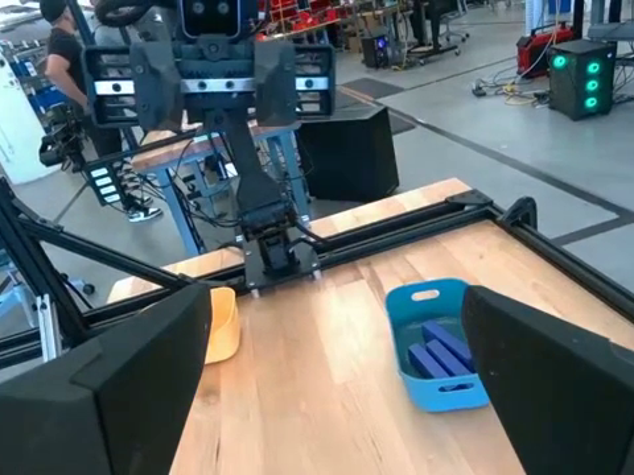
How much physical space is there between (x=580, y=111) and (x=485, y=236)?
128.33 inches

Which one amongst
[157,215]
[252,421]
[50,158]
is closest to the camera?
[252,421]

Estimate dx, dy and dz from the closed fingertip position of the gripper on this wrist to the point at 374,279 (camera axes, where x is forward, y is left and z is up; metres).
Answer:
(0.557, -0.082, -0.046)

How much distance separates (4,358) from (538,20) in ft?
17.121

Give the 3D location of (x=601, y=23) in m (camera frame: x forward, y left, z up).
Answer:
(3.513, -2.300, 1.738)

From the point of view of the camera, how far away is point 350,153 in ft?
8.639

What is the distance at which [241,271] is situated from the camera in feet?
2.482

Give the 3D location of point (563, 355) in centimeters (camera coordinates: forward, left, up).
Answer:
(7.4, -4.2, -2.0)

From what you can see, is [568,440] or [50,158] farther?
[50,158]

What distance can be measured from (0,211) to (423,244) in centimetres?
64.1

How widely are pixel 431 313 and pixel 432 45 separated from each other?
229.92 inches

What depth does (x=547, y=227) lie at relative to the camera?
7.024 ft

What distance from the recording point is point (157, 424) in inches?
3.00

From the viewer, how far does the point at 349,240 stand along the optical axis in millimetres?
758

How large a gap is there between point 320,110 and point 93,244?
1.496ft

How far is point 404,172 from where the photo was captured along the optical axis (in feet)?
10.247

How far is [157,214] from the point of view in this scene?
3.182m

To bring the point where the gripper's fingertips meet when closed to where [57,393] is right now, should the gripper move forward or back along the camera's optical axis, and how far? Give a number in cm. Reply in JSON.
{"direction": "back", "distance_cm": 5.5}

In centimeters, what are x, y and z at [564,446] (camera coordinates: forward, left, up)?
(7.5, -4.2, -3.6)

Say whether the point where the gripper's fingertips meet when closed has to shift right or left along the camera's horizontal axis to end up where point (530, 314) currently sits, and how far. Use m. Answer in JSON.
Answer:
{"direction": "right", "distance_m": 0.038}

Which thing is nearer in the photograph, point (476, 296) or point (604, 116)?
point (476, 296)

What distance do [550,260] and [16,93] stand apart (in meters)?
5.490

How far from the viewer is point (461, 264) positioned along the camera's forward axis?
0.650m

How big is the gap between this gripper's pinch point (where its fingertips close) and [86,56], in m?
0.290

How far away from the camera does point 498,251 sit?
25.75 inches

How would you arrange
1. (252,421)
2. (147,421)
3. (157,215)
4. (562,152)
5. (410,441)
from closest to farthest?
(147,421) < (410,441) < (252,421) < (562,152) < (157,215)

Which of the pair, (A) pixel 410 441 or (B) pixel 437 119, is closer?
(A) pixel 410 441
